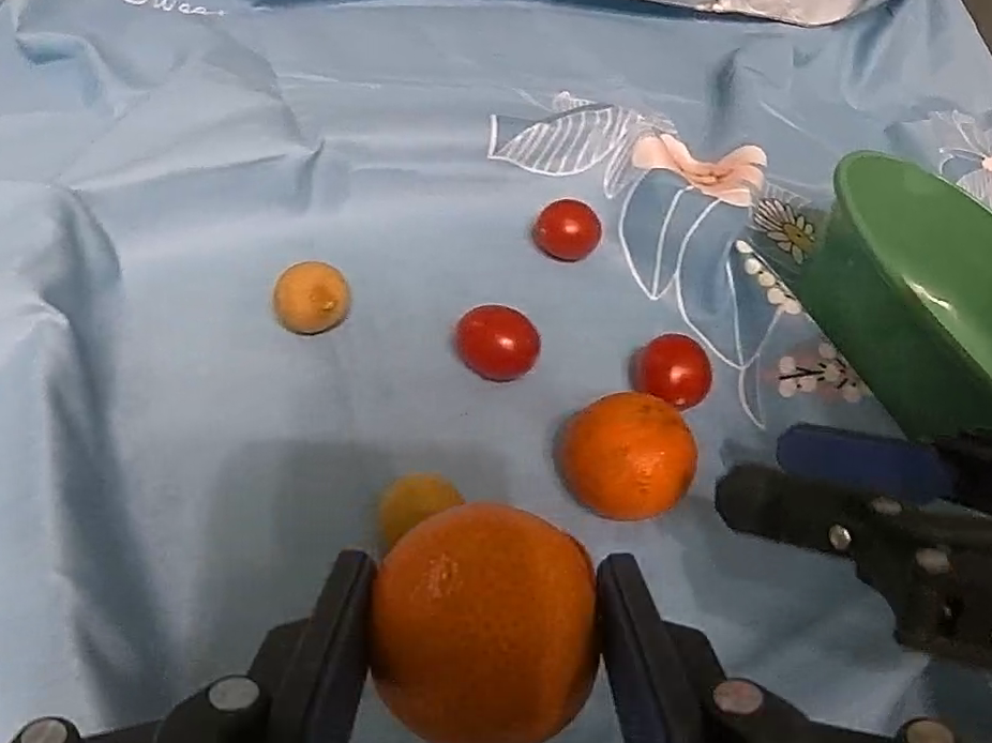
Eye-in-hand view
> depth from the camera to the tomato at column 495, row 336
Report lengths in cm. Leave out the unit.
22.6
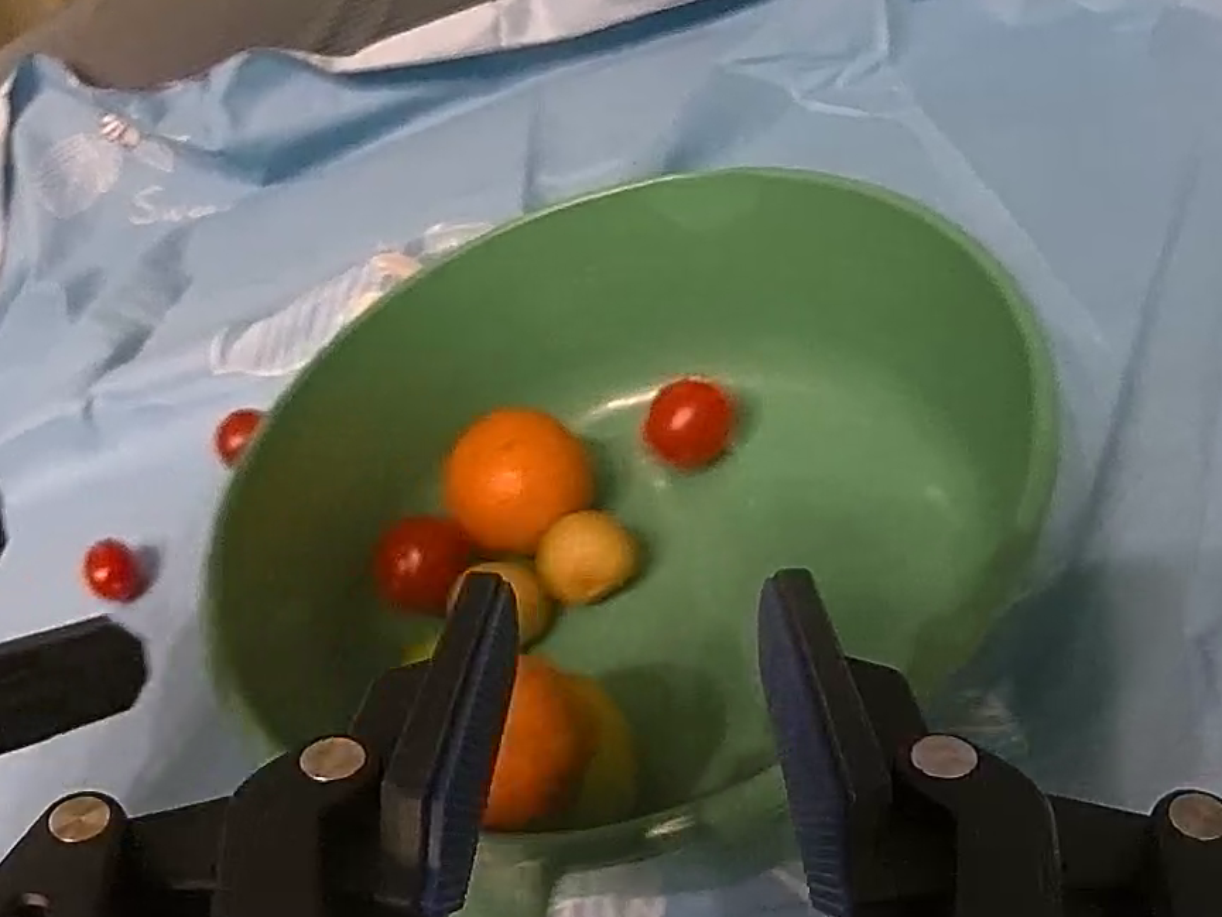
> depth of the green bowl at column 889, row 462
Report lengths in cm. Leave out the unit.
24.1
